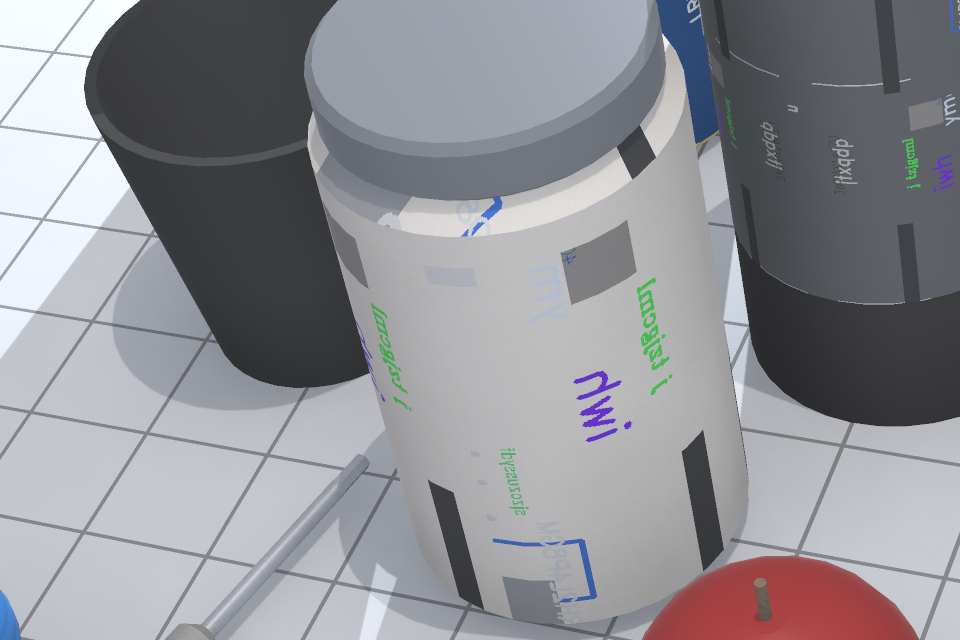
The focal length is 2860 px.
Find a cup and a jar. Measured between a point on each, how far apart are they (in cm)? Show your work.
Cup: at (235, 206), depth ≈ 67.1 cm
Jar: at (533, 293), depth ≈ 57.6 cm
Offset across the image ≈ 7.1 cm
Depth offset = 67.1 - 57.6 = 9.5 cm
Distance = √(offset across the image² + depth offset²) = √(7.1² + 9.5²) = 11.9 cm
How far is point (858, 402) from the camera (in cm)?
67.7
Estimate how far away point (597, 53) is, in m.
0.569
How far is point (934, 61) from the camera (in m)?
0.607
